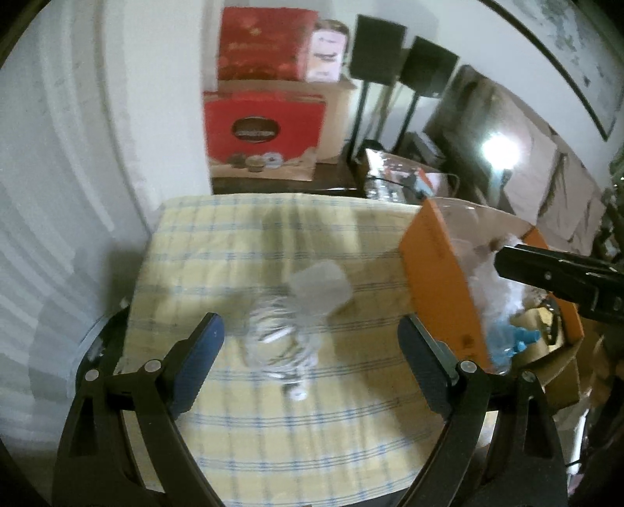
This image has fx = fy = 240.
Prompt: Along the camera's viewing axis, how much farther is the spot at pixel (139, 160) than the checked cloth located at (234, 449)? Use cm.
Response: 7.8

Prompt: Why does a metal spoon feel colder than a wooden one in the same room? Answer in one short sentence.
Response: Metal conducts heat away from your hand faster than wood does.

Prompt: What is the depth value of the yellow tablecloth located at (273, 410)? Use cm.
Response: 18.8

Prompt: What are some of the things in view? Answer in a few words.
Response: checked cloth, coiled white cable, cardboard boxes, speakers, sofa

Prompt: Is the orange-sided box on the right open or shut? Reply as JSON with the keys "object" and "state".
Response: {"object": "orange-sided box", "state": "open"}

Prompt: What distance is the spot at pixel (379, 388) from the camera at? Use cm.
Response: 21.1

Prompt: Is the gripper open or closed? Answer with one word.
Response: Open

